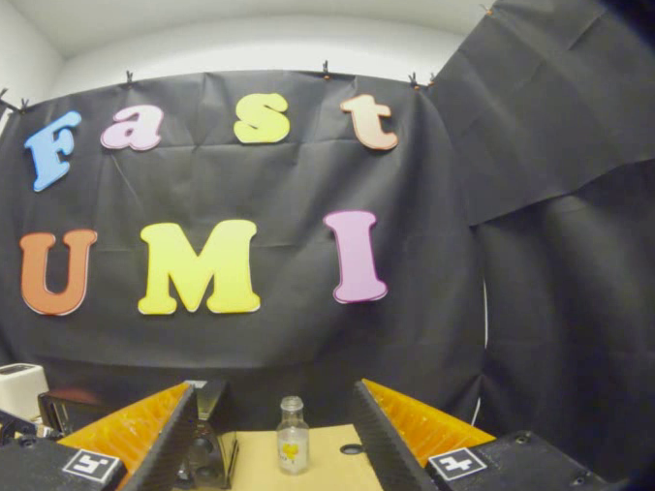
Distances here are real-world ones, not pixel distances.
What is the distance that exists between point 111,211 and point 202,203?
0.304 metres

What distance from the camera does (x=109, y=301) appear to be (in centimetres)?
72.5

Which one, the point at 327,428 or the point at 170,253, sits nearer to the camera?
the point at 327,428

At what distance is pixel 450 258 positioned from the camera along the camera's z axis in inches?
39.03

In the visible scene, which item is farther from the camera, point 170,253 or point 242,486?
point 170,253

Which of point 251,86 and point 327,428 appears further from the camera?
point 251,86

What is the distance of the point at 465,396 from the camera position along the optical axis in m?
0.865

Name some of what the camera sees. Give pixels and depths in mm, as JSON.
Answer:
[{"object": "oven", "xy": [214, 444], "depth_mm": 369}]

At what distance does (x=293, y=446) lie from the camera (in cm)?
45.3

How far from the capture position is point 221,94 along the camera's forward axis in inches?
41.19

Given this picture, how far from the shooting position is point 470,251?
1005 millimetres

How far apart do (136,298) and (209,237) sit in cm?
30.1

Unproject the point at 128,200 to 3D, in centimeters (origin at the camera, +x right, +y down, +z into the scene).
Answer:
(-62.0, -17.4, 83.3)

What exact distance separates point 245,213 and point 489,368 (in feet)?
3.178

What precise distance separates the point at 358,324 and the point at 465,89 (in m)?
1.070

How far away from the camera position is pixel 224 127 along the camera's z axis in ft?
3.304

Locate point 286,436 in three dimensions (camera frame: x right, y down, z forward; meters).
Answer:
(-0.057, 0.388, 0.460)

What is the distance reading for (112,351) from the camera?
0.680m
